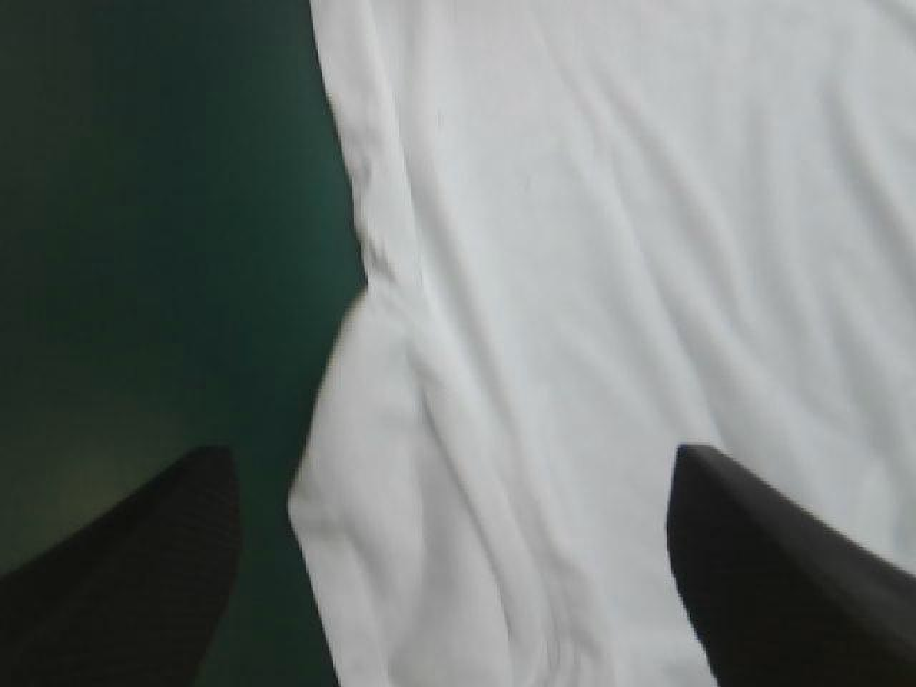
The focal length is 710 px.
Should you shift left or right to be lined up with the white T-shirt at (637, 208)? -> right
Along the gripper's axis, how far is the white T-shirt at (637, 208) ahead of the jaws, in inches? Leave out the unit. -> 9.3
